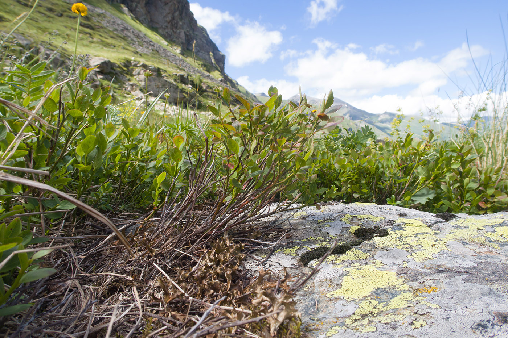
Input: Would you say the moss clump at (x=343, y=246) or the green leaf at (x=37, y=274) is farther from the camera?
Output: moss clump
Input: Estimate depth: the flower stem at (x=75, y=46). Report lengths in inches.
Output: 19.5
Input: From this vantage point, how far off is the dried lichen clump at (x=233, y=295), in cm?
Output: 24.2
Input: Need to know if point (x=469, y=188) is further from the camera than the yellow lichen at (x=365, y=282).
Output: Yes.
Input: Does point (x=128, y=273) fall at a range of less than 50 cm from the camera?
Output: Yes.
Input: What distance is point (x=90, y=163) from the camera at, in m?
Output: 0.301
